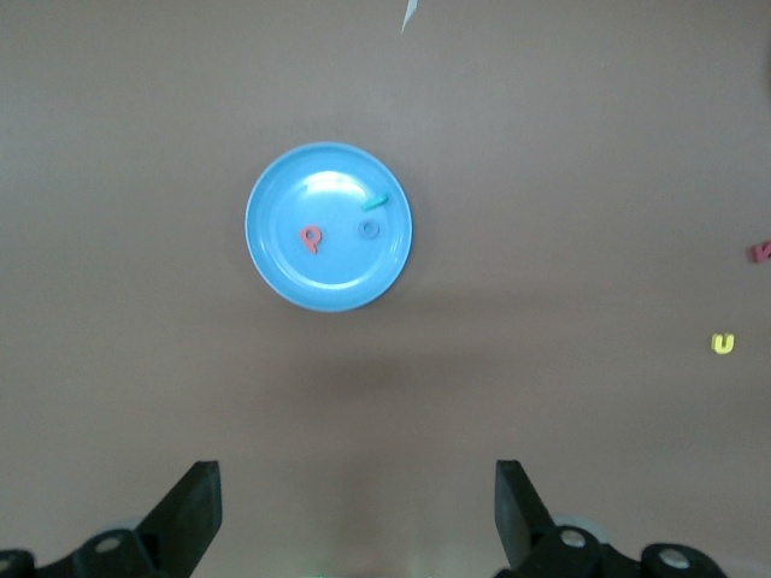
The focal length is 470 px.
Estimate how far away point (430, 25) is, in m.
0.53
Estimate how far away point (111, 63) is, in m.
0.54
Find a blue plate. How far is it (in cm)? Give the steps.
Position in the image: (328, 210)
Edge pixels: (328, 142), (328, 311)
Apparent span = 311 - 142 = 169 px
True span: about 19.8 cm
Depth = focal length * true span / apparent span = 470 * 19.8 / 169 = 55.1 cm
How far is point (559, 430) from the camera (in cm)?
61.7
